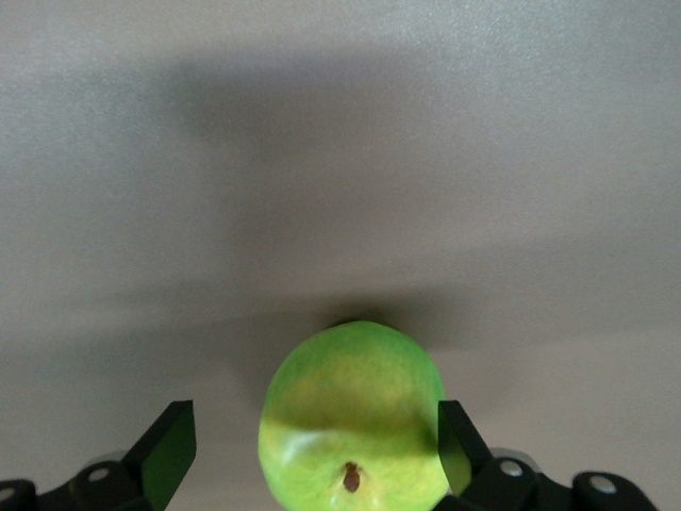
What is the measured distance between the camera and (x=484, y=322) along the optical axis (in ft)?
0.63

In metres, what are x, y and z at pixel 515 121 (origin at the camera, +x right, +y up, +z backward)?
(0.065, 0.051, -0.154)

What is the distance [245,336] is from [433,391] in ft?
0.31

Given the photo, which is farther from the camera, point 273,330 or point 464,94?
point 273,330

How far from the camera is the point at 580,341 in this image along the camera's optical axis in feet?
0.64

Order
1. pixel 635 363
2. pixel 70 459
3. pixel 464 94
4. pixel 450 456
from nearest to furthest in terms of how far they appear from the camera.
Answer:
pixel 450 456 < pixel 464 94 < pixel 635 363 < pixel 70 459

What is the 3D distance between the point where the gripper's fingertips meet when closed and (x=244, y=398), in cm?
7.2

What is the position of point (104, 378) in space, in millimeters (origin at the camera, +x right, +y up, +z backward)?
(-128, -65, -219)

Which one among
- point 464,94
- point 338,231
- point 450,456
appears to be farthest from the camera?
point 338,231

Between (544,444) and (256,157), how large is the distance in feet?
0.69

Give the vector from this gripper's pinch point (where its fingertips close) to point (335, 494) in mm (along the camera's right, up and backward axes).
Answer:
(8, -26, 16)

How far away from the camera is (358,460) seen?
142 mm

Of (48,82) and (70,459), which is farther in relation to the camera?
(70,459)

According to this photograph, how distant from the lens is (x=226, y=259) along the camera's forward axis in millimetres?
185

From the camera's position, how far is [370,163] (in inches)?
6.46

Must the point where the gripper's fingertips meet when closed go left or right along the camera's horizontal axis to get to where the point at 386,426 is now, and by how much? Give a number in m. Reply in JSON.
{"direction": "right", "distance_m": 0.026}

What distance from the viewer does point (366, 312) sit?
194mm

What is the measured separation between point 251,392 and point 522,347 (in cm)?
13.9

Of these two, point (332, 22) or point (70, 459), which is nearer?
point (332, 22)

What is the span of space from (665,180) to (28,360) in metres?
0.31

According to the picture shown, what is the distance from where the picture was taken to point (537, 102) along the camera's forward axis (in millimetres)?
151

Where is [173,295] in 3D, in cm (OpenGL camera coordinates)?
(-8.0, -1.8, -19.5)

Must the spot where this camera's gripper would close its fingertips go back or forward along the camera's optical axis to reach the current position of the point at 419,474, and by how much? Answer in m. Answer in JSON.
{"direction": "back", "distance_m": 0.021}

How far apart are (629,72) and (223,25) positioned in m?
0.15

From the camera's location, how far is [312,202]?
17.2 centimetres

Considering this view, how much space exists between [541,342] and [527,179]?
0.08 metres

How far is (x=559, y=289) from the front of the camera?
18.3cm
